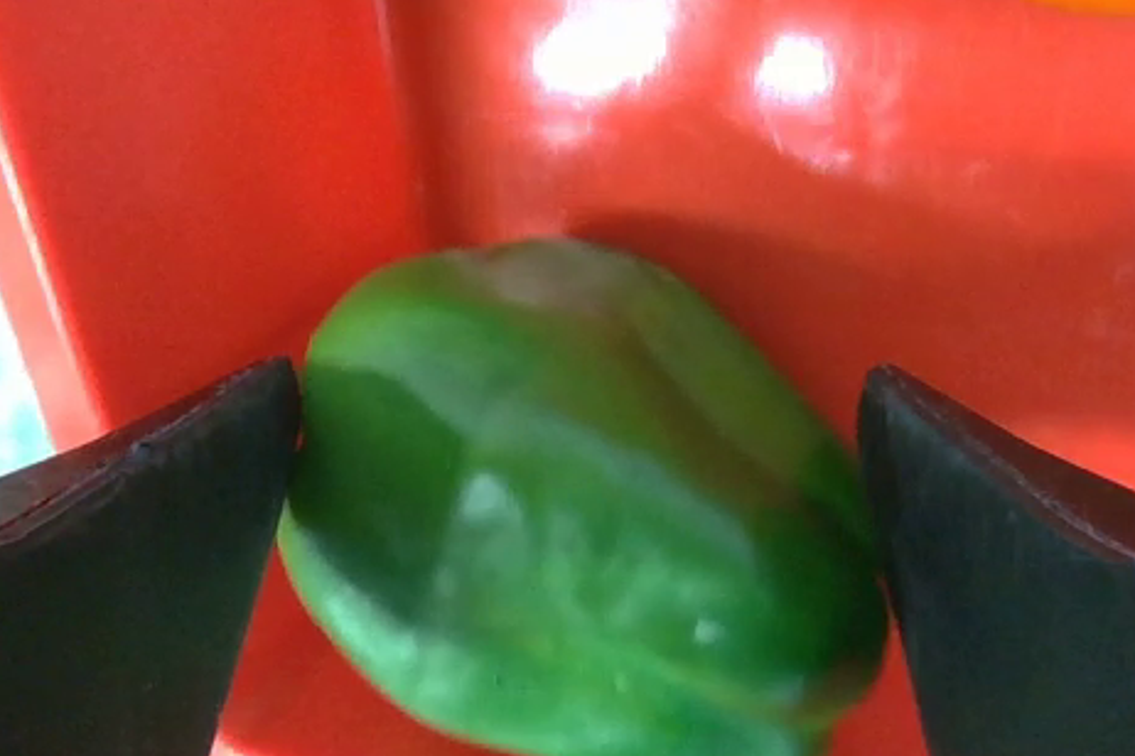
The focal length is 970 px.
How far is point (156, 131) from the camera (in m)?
0.136
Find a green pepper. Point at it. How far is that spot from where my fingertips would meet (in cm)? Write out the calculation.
Where the fingertips would meet: at (572, 387), depth: about 14.9 cm
Green pepper: at (578, 531), depth: about 11.6 cm
Ahead = object depth - fingertip depth = 11.6 - 14.9 = -3.3 cm
Right of the fingertips: about 0.2 cm
Down from the fingertips: about 1.3 cm
Total distance = sqrt(ahead^2 + right^2 + down^2) = sqrt((-3.3)^2 + 0.2^2 + 1.3^2) = 3.6 cm
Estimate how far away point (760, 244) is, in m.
0.167
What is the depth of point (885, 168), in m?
0.153
